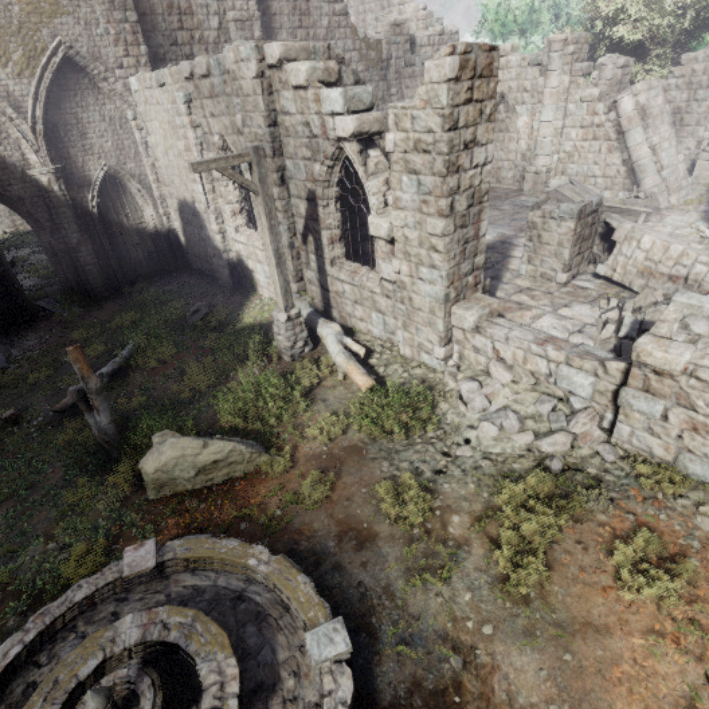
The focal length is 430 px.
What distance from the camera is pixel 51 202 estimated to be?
1601cm

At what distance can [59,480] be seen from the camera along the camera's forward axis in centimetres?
814

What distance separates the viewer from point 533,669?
14.4ft

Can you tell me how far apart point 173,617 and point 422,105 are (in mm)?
7835

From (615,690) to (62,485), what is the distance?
8.87m

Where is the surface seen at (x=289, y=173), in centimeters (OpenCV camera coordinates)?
(-164, -459, 1101)

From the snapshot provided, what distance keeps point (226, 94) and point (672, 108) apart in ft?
65.8

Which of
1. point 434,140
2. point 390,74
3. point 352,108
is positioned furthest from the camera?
point 390,74

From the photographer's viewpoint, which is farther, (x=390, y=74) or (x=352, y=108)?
(x=390, y=74)

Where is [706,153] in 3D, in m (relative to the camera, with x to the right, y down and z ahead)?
(15.49, -8.81, 18.64)

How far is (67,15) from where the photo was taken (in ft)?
48.2

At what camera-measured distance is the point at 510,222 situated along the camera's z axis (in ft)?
55.4

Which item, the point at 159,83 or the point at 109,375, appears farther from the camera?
the point at 159,83

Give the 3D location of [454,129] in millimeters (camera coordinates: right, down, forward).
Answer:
(1613, -3603, 6891)

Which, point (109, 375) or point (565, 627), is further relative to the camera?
point (109, 375)

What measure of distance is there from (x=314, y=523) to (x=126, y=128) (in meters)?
17.7

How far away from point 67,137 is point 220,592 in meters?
17.5

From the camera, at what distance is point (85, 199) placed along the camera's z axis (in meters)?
16.8

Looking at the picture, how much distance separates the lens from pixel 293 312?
10.3 meters

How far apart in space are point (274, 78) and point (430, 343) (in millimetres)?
7009

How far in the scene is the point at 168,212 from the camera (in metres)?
18.9

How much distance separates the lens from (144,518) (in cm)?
695

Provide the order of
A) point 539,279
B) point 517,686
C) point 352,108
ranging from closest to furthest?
1. point 517,686
2. point 352,108
3. point 539,279
